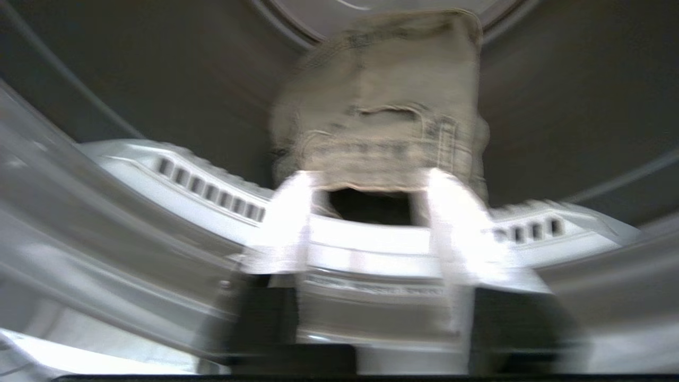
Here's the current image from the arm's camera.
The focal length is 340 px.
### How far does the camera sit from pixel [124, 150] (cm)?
20.2

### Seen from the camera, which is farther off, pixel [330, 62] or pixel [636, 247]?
pixel [330, 62]

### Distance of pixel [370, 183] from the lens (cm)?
22.4

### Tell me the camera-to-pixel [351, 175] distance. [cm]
22.7

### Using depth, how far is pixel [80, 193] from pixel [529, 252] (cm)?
26.2

